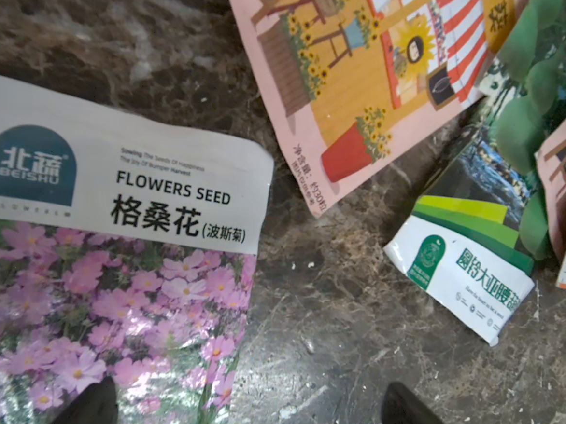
**Suppose the pink-orange shopfront seed packet at pixel (x=375, y=16) stays put and the white header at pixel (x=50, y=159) gets nudged toward it. Seen from the camera, does the white header slide left or right?**
Right

**With x increasing rightward in the image, would sorting the list [the pink-orange shopfront seed packet at pixel (x=375, y=16), the white header] by descending x leave it unchanged?**
Yes

**Discarding the one that sits higher in the picture, which of the pink-orange shopfront seed packet at pixel (x=375, y=16) or the white header is kept?**
The white header

